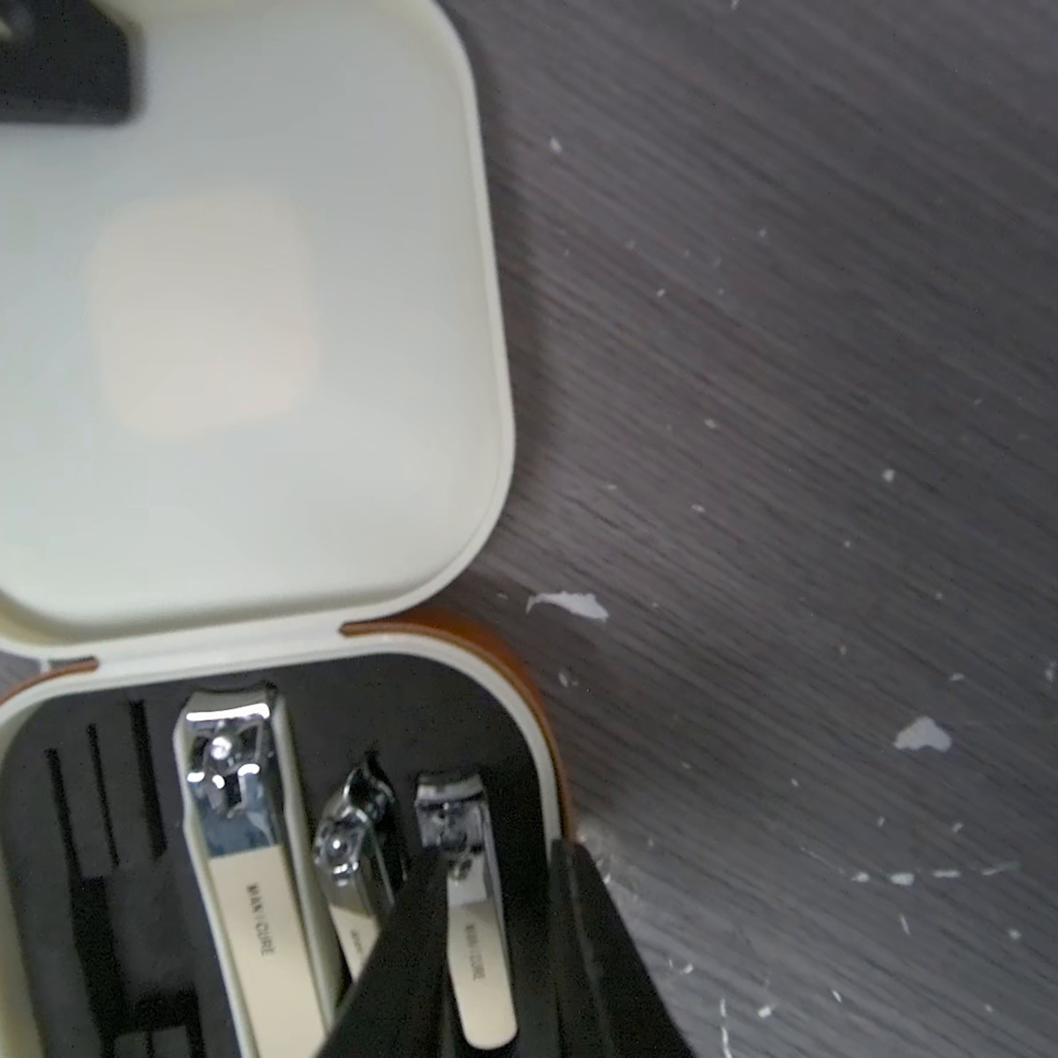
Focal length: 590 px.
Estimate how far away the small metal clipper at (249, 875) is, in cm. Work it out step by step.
Physical span ≈ 1.6 cm
Edges: (199, 882), (291, 870)
Apparent span = sqrt((291 - 199)^2 + (882 - 870)^2) = 93 px
Depth = focal length * physical span / apparent span = 590 * 1.6 / 93 = 10.2 cm
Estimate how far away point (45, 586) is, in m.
0.113
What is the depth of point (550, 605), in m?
0.116
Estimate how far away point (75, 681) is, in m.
0.100
